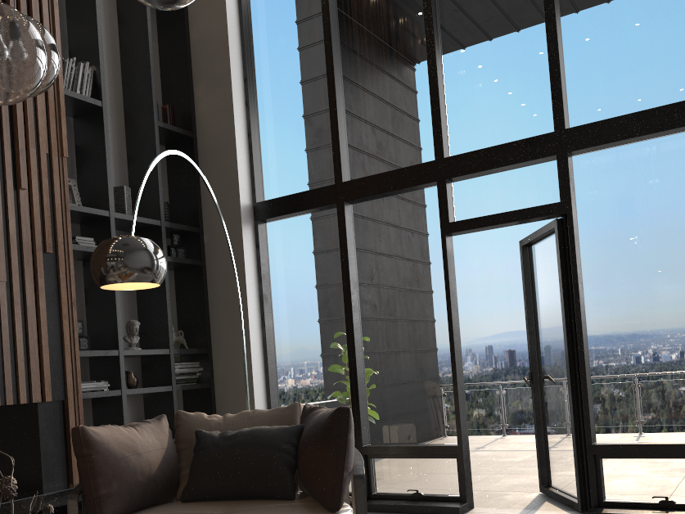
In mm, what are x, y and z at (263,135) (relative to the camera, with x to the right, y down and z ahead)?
(-668, -1018, 6274)

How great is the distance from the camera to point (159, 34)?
6.60m

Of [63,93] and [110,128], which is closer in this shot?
[63,93]

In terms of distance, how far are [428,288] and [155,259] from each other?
2.69 m

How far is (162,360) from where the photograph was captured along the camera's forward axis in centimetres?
565

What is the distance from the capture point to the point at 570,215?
15.5 feet

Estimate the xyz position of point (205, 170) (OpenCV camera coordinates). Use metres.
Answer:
(-1.16, -0.72, 6.23)

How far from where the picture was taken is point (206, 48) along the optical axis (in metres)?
6.33

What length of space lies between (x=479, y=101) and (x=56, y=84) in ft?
9.47

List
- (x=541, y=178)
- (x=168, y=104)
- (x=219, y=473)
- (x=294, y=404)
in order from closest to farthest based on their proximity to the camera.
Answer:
(x=219, y=473)
(x=294, y=404)
(x=541, y=178)
(x=168, y=104)

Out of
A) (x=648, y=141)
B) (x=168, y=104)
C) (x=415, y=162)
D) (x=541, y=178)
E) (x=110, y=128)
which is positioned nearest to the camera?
(x=648, y=141)

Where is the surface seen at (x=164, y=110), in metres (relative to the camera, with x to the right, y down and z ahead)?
(-1.50, -1.22, 6.25)

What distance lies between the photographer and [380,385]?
5450 millimetres

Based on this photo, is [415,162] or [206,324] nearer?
[415,162]

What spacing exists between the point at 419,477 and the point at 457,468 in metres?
0.34

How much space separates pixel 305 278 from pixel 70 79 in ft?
7.40

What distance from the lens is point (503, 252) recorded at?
75.7ft

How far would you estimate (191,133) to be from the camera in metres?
6.27

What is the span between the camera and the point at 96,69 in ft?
18.2

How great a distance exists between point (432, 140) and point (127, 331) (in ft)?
8.93

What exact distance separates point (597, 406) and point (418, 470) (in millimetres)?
1385

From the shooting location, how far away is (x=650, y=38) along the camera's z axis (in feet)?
15.4

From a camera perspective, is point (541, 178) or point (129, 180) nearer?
point (541, 178)
